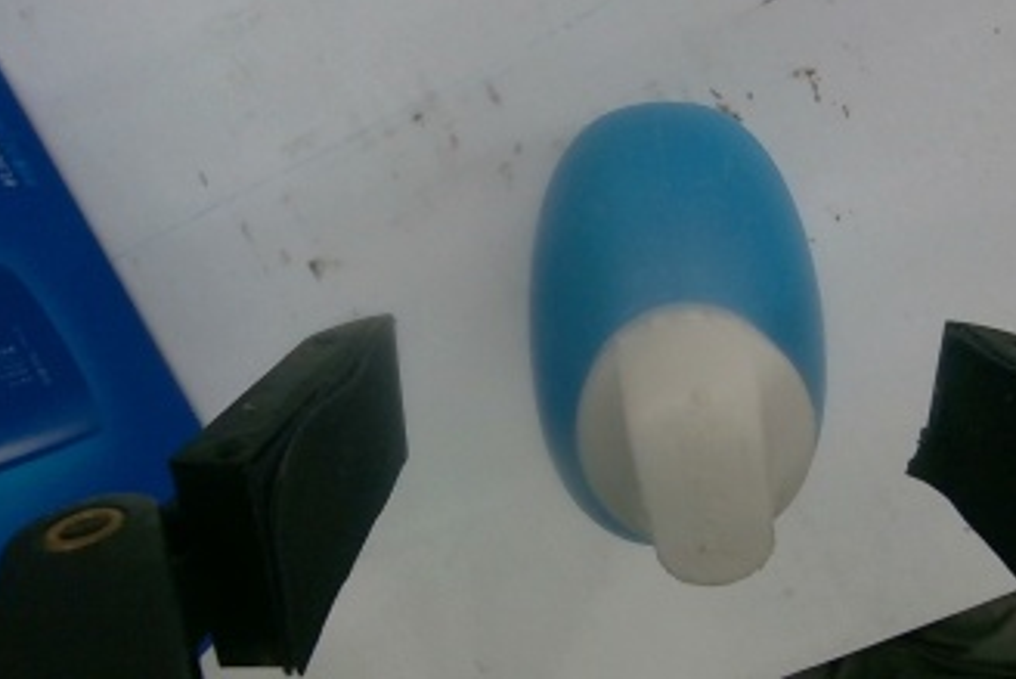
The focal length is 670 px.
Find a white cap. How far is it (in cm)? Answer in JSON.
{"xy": [698, 417], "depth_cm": 8.4}
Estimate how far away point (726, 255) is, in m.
0.107
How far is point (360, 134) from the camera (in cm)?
27.0
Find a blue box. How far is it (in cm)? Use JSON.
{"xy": [66, 420], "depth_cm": 23.3}
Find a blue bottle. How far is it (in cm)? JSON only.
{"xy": [673, 283], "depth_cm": 10.3}
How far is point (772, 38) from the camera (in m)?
0.258
